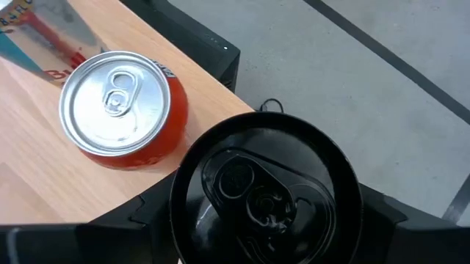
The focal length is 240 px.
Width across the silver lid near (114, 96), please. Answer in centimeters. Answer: 5.4 cm
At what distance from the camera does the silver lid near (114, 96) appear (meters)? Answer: 0.121 m
